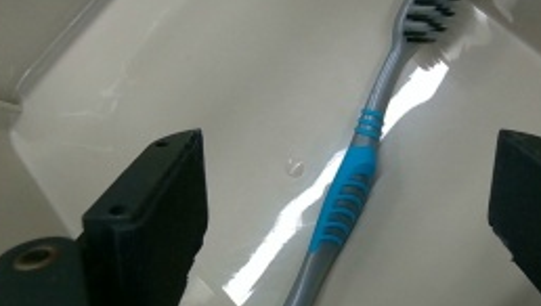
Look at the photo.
the spot at 518,107 z-depth: 144 mm
distance from camera to the spot at 22,99: 214 mm
farther from viewpoint the spot at 254,273 vs the spot at 74,187: the spot at 74,187
the spot at 13,34 camera range: 193 mm
point-to-point distance the spot at 518,107–the spot at 13,34: 196 mm
